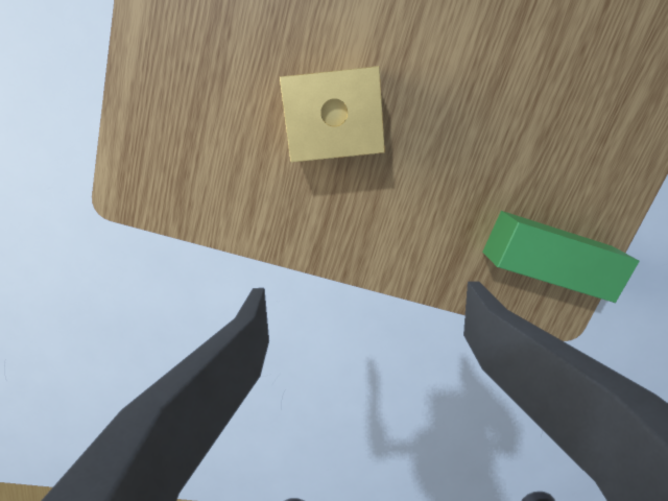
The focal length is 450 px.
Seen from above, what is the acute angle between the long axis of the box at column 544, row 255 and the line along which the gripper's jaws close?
19°.

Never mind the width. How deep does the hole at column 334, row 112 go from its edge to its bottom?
10 mm.

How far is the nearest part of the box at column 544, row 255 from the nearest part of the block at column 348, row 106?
112 mm.

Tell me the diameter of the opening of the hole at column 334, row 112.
17 mm.

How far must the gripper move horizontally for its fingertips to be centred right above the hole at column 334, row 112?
64 mm.

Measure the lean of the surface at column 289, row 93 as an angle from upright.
90°.

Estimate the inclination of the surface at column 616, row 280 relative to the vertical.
90°.

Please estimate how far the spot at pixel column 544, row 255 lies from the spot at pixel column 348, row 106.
181 mm.

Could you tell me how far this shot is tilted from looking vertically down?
19°.

